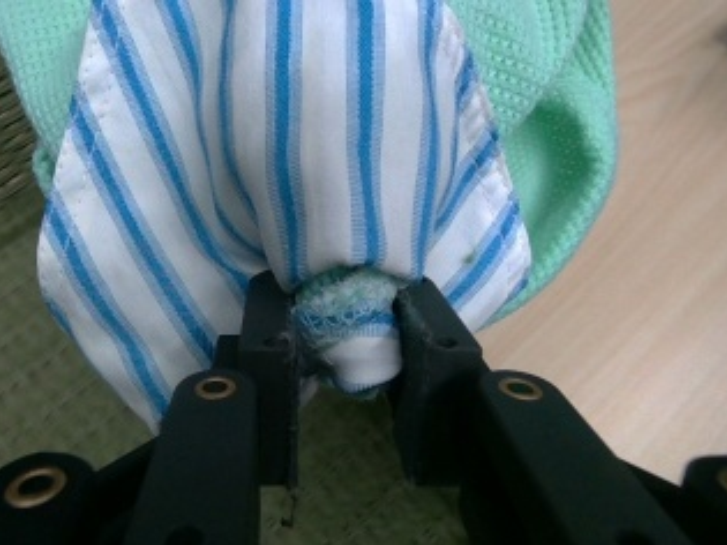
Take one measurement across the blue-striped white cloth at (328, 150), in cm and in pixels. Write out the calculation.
Real size ≈ 9.0 cm
Endpoints: (41, 239), (485, 103)
Apparent size = √((485 − 41)² + (239 − 103)²) = 464 px
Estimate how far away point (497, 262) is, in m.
0.106
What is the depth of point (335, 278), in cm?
9.0
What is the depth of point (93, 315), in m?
0.108
